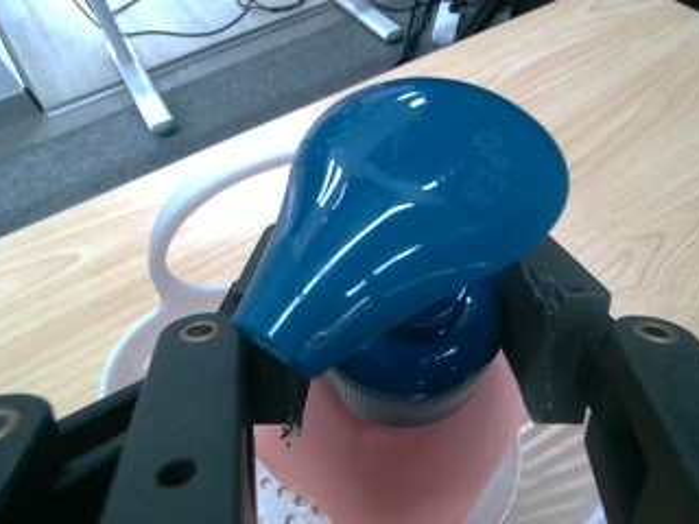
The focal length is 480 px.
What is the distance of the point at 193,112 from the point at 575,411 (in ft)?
4.76

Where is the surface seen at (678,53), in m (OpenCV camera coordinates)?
(0.255, -0.162, 0.353)

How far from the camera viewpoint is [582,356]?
0.259 feet

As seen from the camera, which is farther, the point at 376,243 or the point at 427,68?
the point at 427,68

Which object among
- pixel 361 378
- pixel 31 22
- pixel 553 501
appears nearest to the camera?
pixel 361 378

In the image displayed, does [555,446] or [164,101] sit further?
[164,101]

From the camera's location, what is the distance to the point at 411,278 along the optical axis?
6.8 cm

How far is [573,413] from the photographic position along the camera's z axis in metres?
0.08

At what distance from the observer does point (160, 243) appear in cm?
12.2

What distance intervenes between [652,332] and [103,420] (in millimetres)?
85

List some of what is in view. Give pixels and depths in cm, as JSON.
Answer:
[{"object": "blue-capped bottle", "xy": [405, 252], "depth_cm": 6.8}]

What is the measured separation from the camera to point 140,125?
1349 mm

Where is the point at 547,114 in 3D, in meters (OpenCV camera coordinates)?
(0.138, -0.103, 0.324)

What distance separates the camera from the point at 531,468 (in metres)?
0.20

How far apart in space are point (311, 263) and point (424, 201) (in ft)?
0.06

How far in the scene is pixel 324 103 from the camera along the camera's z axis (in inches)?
13.78

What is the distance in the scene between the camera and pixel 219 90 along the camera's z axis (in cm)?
142.4

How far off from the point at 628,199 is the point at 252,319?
0.903 feet
